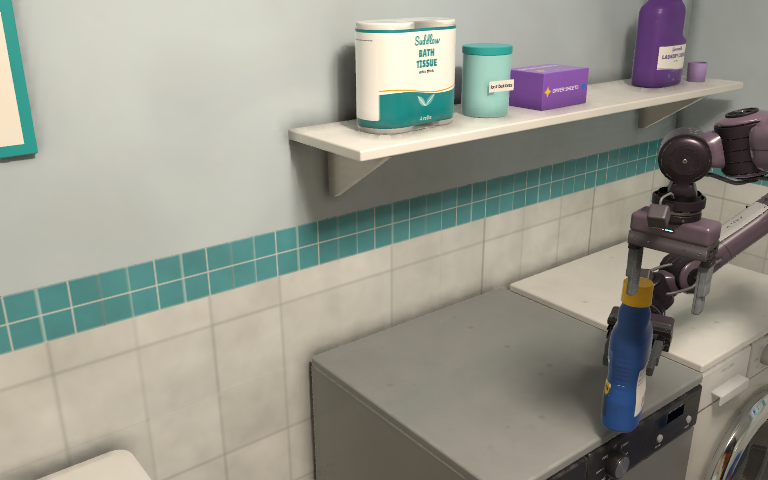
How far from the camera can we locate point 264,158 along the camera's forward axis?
138.0cm

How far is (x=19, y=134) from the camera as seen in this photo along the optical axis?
109.0cm

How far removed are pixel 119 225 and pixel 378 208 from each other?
56.8cm

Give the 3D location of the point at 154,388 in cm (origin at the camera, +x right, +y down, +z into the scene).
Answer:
(-43.6, 28.2, 136.6)

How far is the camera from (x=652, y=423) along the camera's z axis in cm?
139.8

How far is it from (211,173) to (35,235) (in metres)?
0.315

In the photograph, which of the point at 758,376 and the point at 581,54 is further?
the point at 581,54

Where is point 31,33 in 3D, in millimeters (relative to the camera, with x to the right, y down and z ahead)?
(-527, -309, 1076)

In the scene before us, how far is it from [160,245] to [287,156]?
29.8cm

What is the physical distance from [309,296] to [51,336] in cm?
51.7

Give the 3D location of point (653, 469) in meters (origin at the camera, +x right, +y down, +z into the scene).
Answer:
(0.549, 0.468, 1.467)

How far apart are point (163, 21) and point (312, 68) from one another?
0.304 meters

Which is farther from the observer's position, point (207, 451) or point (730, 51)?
point (730, 51)

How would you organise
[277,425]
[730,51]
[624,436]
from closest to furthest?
1. [624,436]
2. [277,425]
3. [730,51]

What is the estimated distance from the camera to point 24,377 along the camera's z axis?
3.962ft

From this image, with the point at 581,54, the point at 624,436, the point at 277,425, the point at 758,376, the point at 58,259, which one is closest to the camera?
the point at 58,259

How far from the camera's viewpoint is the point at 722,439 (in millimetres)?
1687

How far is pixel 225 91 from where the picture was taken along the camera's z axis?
4.243 ft

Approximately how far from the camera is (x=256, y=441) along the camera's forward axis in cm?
155.6

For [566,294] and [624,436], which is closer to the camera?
[624,436]

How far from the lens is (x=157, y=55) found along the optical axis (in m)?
1.201

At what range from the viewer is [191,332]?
1.383m

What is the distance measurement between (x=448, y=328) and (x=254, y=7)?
2.739ft
